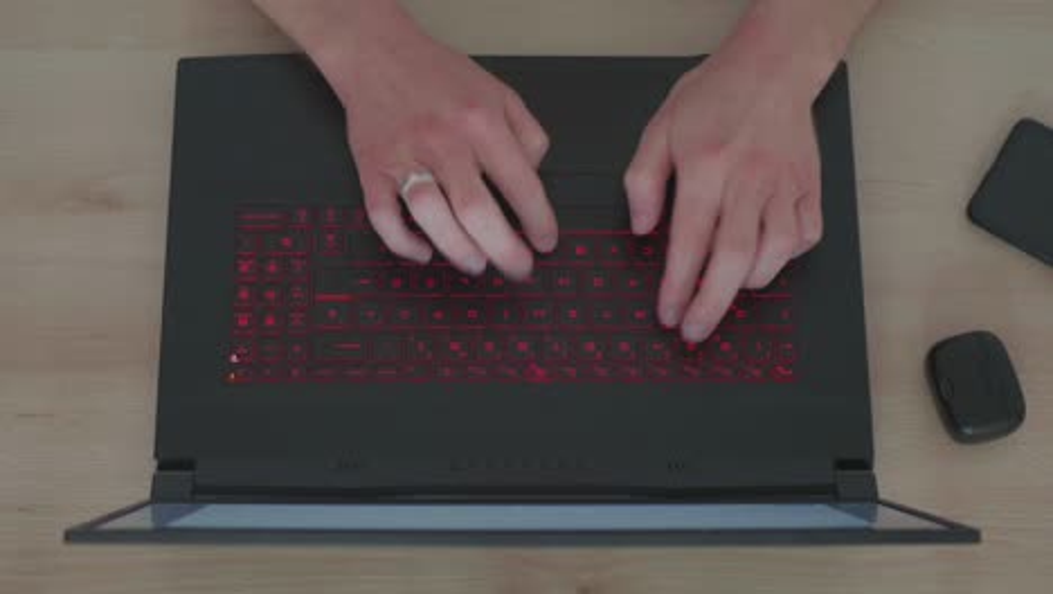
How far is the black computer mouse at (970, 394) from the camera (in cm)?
69.1
